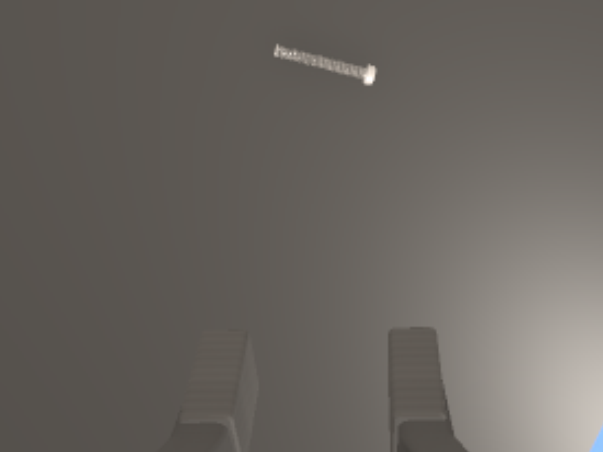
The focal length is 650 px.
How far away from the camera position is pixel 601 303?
0.194m

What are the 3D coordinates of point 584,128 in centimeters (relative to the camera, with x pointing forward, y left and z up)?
(16.7, -7.6, 2.6)

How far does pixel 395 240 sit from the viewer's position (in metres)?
0.181

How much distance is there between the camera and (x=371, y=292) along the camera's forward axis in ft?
0.620

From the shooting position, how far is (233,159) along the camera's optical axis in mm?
169

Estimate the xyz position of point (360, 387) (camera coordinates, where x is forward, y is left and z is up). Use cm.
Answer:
(20.5, -1.9, -5.0)

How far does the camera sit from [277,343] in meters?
0.196

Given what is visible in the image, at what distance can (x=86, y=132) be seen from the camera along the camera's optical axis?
0.165m

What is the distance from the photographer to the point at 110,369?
0.649 ft

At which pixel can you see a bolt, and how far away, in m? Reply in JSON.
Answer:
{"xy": [327, 64], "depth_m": 0.155}

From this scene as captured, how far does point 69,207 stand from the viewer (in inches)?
6.83
